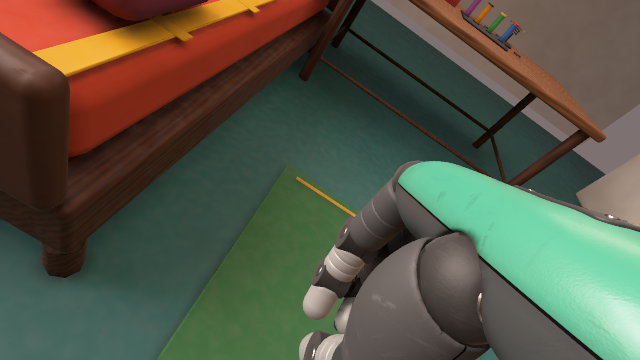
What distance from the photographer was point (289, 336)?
1023 millimetres

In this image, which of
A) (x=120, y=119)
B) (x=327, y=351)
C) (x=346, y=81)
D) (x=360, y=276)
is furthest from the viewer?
(x=346, y=81)

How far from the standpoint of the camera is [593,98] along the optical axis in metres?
5.338

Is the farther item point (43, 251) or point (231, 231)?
point (231, 231)

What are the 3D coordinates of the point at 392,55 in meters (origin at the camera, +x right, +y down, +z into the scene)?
(0.780, -1.339, 3.576)

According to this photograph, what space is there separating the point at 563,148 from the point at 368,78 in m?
1.481

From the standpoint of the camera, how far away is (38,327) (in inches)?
30.15

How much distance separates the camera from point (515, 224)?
82 millimetres

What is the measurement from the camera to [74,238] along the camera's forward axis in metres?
0.746

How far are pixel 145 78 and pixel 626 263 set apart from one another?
876mm

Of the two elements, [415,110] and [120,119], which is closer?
[120,119]

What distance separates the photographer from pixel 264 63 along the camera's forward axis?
57.13 inches

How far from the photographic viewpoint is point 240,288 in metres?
1.043

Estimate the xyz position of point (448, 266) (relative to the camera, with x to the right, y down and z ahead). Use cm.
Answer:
(3.4, 2.3, 8.8)

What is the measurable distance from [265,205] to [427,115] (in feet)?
6.918

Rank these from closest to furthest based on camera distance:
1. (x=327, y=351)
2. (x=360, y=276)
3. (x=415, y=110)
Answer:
(x=327, y=351), (x=360, y=276), (x=415, y=110)

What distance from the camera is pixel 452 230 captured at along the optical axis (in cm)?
10.1

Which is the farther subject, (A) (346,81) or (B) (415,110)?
(B) (415,110)

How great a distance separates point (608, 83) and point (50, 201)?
272.55 inches

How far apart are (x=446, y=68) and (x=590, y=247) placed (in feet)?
16.108

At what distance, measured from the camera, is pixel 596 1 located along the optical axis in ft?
15.289

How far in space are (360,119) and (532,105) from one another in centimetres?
484.2

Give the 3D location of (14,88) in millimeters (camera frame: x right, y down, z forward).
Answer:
(-414, -124, 450)
